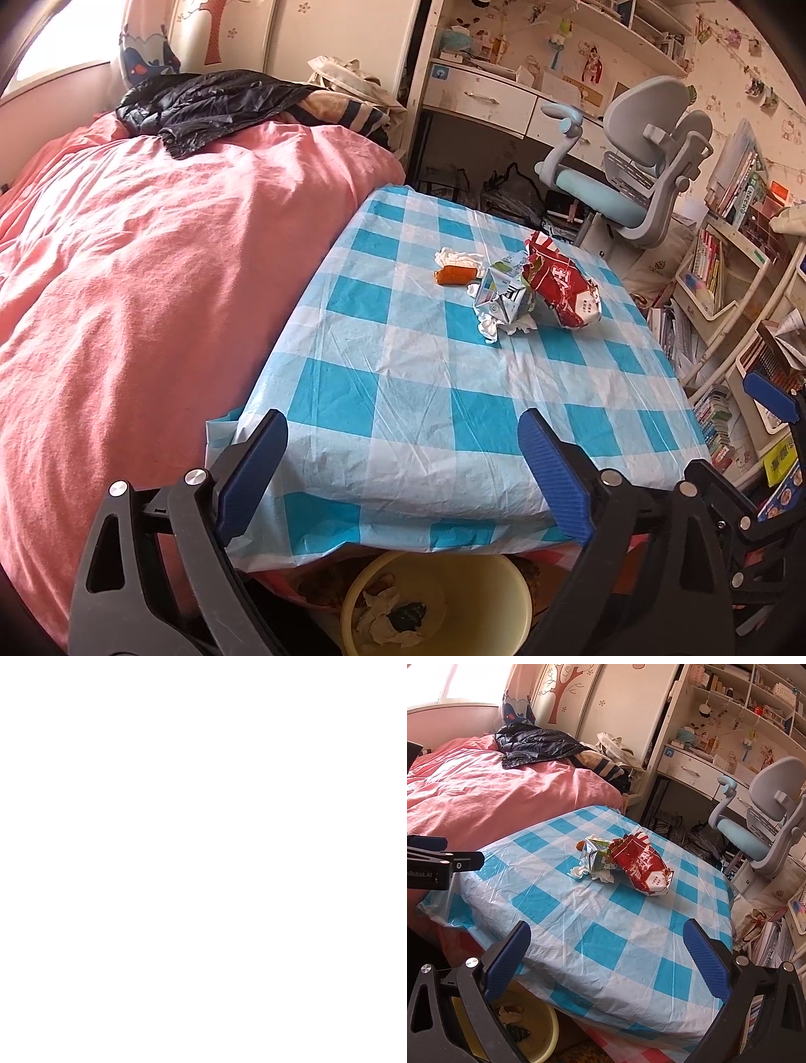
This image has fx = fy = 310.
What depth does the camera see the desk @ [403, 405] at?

Around 0.213 m.

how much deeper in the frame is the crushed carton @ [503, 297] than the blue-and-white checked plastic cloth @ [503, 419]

Around 0.061 m.

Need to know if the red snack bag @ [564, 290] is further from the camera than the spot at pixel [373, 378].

Yes.

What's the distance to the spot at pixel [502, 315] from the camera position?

Around 0.287 m.

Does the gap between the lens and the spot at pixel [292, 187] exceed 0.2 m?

Yes.

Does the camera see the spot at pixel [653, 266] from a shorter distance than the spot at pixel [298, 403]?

No.

